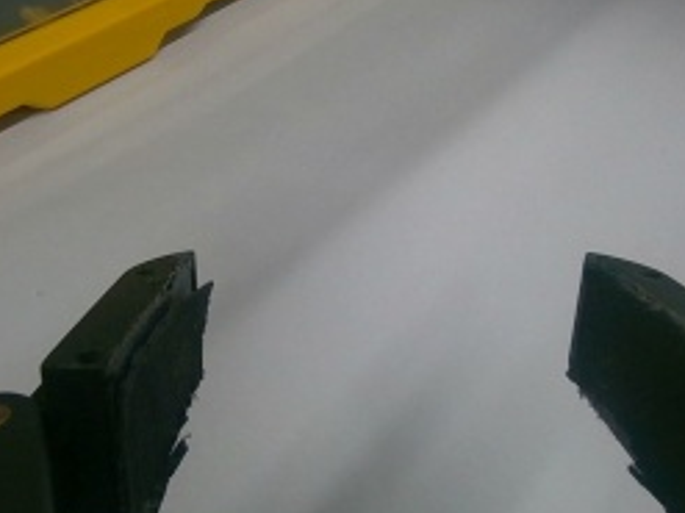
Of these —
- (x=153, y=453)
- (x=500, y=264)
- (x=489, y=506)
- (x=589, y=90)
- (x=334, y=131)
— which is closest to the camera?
(x=153, y=453)

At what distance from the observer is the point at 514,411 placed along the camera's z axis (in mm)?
175

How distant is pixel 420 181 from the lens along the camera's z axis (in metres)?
0.225

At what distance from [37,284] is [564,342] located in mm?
167

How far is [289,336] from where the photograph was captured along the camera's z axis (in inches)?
7.23

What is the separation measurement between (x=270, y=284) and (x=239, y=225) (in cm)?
2.6

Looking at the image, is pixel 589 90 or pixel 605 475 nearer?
pixel 605 475

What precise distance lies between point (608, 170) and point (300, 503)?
0.171 metres

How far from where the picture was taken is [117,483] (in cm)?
6.9

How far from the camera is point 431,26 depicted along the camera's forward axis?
28.4cm

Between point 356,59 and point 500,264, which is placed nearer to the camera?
point 500,264

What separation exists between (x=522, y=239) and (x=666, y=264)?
0.166 feet

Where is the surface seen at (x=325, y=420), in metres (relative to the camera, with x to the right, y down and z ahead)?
(-0.005, 0.046, 0.169)

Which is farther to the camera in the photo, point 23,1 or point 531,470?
point 23,1

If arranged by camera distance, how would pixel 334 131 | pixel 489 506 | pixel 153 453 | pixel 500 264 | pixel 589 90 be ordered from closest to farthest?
pixel 153 453 → pixel 489 506 → pixel 500 264 → pixel 334 131 → pixel 589 90

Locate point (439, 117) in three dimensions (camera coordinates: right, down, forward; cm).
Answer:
(4.0, -5.7, 24.7)

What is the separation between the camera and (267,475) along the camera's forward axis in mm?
159

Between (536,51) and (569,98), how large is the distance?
0.109ft

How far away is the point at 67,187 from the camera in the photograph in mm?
211

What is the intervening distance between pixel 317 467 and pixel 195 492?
0.106 ft

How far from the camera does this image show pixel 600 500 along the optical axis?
0.531ft

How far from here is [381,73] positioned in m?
0.261

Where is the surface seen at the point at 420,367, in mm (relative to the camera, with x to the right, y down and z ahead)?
(23, 33, 181)
